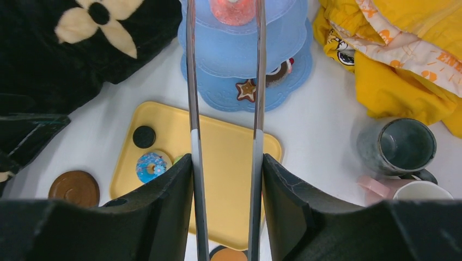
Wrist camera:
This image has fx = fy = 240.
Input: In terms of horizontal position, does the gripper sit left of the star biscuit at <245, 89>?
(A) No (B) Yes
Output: B
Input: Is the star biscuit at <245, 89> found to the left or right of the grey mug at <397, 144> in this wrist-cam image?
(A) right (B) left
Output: B
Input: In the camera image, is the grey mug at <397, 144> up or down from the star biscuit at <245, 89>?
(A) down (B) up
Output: A
